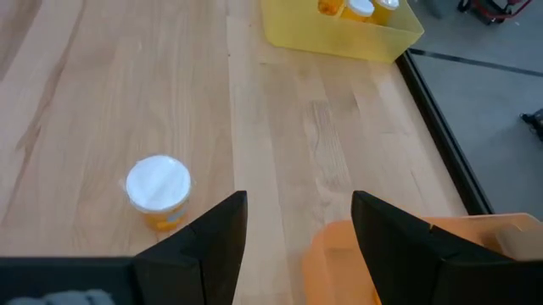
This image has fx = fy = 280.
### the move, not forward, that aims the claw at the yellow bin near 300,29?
That's 3.0 centimeters to the right and 8.6 centimeters up.

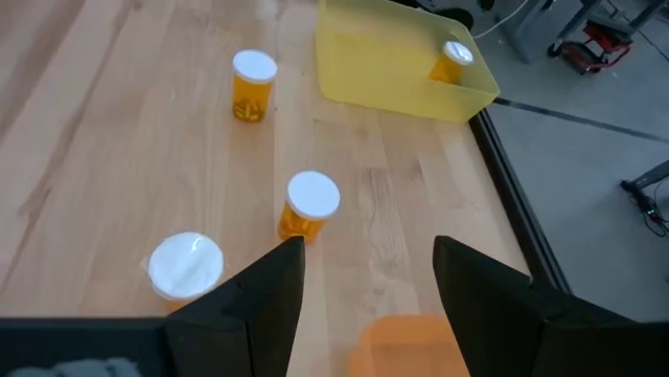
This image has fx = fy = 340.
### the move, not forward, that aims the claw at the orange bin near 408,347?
That's 5.2 centimeters to the right and 17.5 centimeters down.

